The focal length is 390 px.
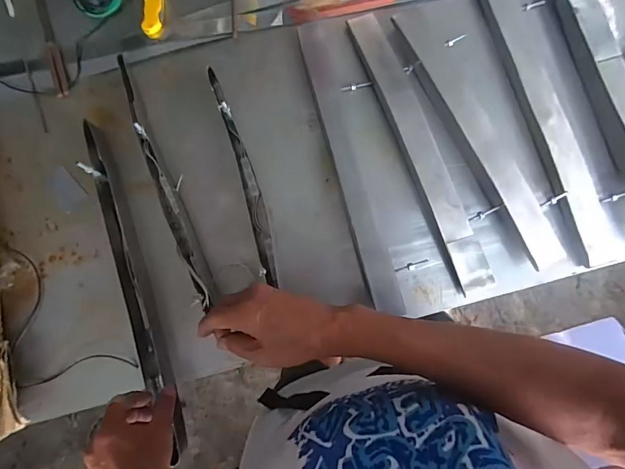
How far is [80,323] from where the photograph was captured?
54.0 centimetres

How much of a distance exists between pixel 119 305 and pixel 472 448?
1.455ft

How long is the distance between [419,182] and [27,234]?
56.3 cm

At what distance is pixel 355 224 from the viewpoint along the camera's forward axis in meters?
0.53

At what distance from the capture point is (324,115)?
1.758 feet

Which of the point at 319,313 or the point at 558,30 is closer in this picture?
the point at 319,313

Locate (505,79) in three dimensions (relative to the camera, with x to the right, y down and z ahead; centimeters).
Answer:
(27.4, -22.4, 56.0)

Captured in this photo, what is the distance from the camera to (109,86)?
0.55 m

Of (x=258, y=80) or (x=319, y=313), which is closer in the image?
(x=319, y=313)

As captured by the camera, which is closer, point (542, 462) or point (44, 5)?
point (542, 462)

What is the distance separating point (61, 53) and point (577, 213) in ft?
2.52

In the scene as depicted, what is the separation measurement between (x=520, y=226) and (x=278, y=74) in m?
0.40

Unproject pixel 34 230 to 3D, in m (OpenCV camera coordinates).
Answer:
(-0.404, -0.007, 0.541)

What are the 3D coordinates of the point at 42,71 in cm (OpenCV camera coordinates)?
(-40.1, -24.2, 54.3)

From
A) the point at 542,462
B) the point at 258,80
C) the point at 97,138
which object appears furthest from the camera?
the point at 258,80

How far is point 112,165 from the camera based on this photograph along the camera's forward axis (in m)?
0.54

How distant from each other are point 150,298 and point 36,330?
0.548ft

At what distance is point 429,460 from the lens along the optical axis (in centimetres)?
29.0

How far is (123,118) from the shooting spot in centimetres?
55.0

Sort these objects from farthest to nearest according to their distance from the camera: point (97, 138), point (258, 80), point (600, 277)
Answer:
1. point (600, 277)
2. point (258, 80)
3. point (97, 138)

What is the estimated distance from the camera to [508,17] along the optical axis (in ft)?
1.79

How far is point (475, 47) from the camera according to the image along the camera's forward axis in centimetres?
56.6

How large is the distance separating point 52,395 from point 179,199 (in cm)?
32.3
